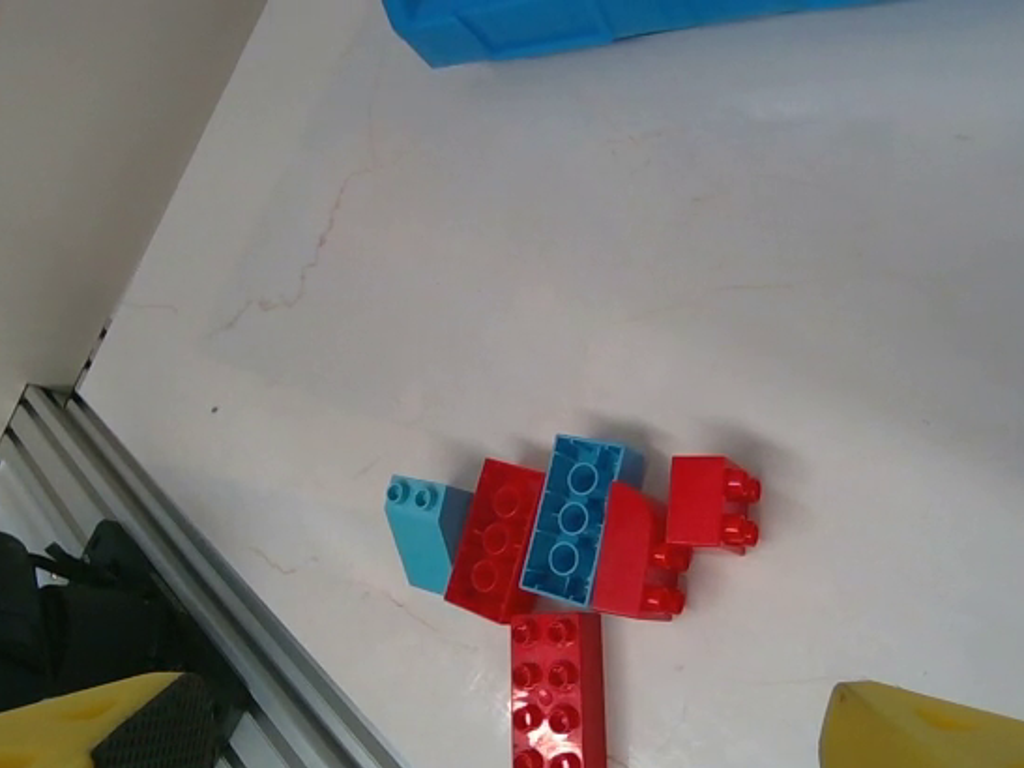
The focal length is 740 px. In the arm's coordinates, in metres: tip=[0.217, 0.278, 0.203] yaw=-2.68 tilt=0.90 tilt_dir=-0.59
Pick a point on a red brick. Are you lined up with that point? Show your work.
Red brick: pixel (558, 699)
Spot straight below the gripper: (813, 682)
Offset right in the picture ≈ -0.089 m
Offset up in the picture ≈ -0.007 m
Picture right, in the arm's axes = (cos(yaw), sin(yaw)) = (cos(-2.68), sin(-2.68)) = (-0.895, -0.445)
Picture up, in the arm's axes = (-sin(yaw), cos(yaw)) = (0.445, -0.895)
Move = offset right · picture right + offset up · picture up = -0.089 · (-0.895, -0.445) + (-0.007) · (0.445, -0.895) = (0.077, 0.046) m
Goal = tip + move = (0.217, 0.278) + (0.077, 0.046) = (0.294, 0.324) m
Length of the move = √(0.077² + 0.046²) = 0.090 m
Lined up (within 0.02 m)? 0.090 ≥ 0.02, so no
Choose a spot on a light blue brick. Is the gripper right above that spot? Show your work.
Light blue brick: pixel (577, 519)
Spot straight below the gripper: (813, 682)
Offset right in the picture ≈ -0.080 m
Offset up in the picture ≈ 0.061 m
Picture right, in the arm's axes = (cos(yaw), sin(yaw)) = (cos(-2.68), sin(-2.68)) = (-0.895, -0.445)
Picture up, in the arm's axes = (-sin(yaw), cos(yaw)) = (0.445, -0.895)
Move = offset right · picture right + offset up · picture up = -0.080 · (-0.895, -0.445) + 0.061 · (0.445, -0.895) = (0.099, -0.019) m
Goal = tip + move = (0.217, 0.278) + (0.099, -0.019) = (0.316, 0.259) m
Length of the move = √(0.099² + (-0.019)²) = 0.101 m
Lined up (within 0.02 m)? 0.101 ≥ 0.02, so no
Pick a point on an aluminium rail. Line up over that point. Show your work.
Aluminium rail: pixel (285, 752)
Spot straight below the gripper: (813, 682)
Offset right in the picture ≈ -0.262 m
Offset up in the picture ≈ -0.039 m
Picture right, in the arm's axes = (cos(yaw), sin(yaw)) = (cos(-2.68), sin(-2.68)) = (-0.895, -0.445)
Picture up, in the arm's axes = (-sin(yaw), cos(yaw)) = (0.445, -0.895)
Move = offset right · picture right + offset up · picture up = -0.262 · (-0.895, -0.445) + (-0.039) · (0.445, -0.895) = (0.217, 0.151) m
Goal = tip + move = (0.217, 0.278) + (0.217, 0.151) = (0.434, 0.429) m
Length of the move = √(0.217² + 0.151²) = 0.264 m
Lined up to begin with (within 0.02 m)? 0.264 ≥ 0.02, so no
